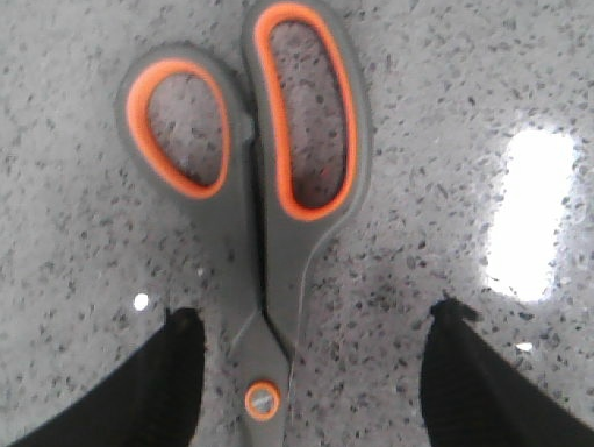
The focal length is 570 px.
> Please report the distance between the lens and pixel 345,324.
18.0 cm
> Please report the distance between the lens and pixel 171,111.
18.7 cm
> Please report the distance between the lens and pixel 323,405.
18.2 cm
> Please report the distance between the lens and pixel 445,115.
17.1 cm
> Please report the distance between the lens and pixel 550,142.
16.6 cm
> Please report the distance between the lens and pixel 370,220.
17.7 cm
